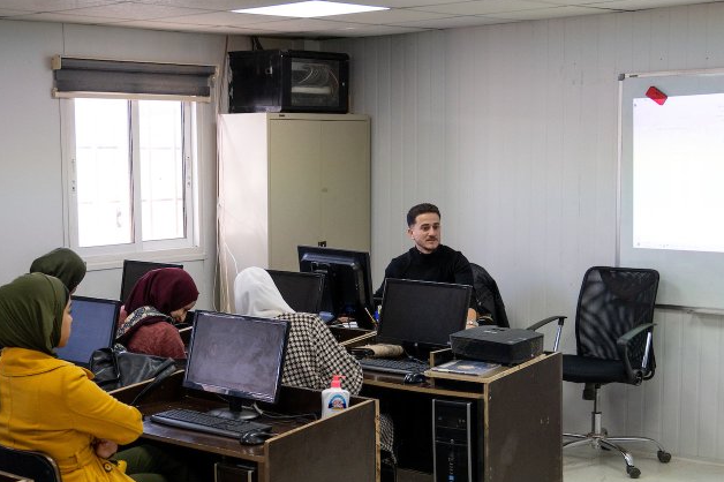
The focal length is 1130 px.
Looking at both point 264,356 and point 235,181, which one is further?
point 235,181

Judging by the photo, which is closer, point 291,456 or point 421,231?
point 291,456

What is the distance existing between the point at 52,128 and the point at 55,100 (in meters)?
0.17

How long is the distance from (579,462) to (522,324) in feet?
3.50

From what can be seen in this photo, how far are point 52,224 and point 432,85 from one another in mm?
2683

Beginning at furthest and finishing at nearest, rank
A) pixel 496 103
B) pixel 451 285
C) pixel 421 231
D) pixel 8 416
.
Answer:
1. pixel 496 103
2. pixel 421 231
3. pixel 451 285
4. pixel 8 416

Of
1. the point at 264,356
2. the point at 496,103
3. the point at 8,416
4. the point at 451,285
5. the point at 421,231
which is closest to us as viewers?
the point at 8,416

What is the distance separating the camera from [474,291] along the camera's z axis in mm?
6535

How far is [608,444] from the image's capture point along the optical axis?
21.7 feet

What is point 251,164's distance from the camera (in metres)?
7.48

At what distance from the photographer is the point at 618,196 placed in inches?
270

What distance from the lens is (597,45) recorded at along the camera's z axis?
6894 mm

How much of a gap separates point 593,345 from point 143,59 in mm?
3270

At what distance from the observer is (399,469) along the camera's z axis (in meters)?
5.56

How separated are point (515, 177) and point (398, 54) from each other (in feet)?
4.12

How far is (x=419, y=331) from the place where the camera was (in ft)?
17.2

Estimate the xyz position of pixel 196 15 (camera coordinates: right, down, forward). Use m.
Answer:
(-0.94, -1.27, 6.41)

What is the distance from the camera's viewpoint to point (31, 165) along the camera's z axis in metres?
6.63

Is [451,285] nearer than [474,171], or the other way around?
[451,285]

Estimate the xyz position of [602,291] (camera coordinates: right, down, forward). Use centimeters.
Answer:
(140, 30, 678)

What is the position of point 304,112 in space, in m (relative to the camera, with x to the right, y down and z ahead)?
(-0.38, -0.86, 7.61)

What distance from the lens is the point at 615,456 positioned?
6.73 m

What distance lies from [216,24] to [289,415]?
3492mm
